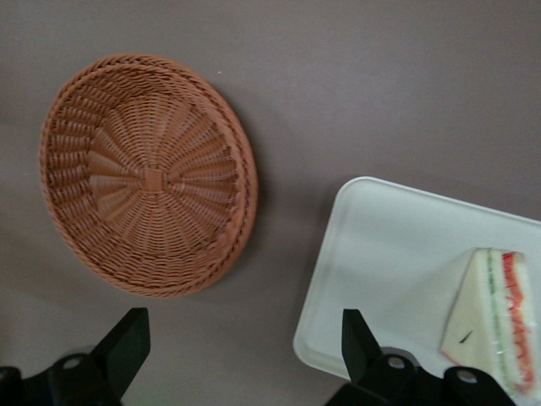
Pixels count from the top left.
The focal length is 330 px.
Question: For the sandwich at (495, 317) and the pale tray at (379, 254), whose distance to the camera is larger?
Answer: From the camera's viewpoint, the farther of the sandwich at (495, 317) and the pale tray at (379, 254) is the pale tray.

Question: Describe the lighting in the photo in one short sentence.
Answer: The lighting is dim, with soft shadows beside the objects.

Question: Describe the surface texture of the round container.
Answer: Woven, like wicker

Question: Which one is more in the foreground, pixel (281, 62) or pixel (180, 303)?
Answer: Comparing pixel (281, 62) with pixel (180, 303), the nearer to the camera is pixel (281, 62).

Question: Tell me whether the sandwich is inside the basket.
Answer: No, it's on the tray

Question: Tell me the distance from the viewpoint to the basket at (148, 173).
Answer: Relative to the camera, the basket at (148, 173) sits at a depth of 0.432 m.

